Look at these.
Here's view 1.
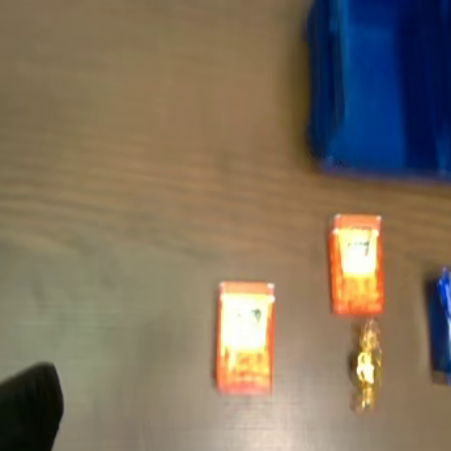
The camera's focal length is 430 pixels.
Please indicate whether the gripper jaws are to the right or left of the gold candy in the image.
left

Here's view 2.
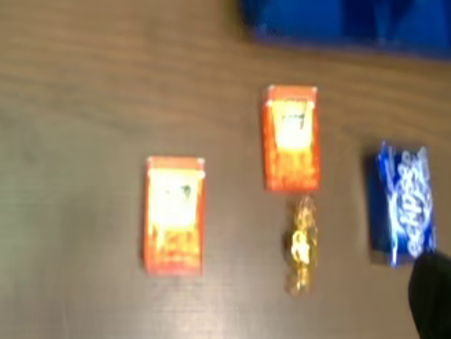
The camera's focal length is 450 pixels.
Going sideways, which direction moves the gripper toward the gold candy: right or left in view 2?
right

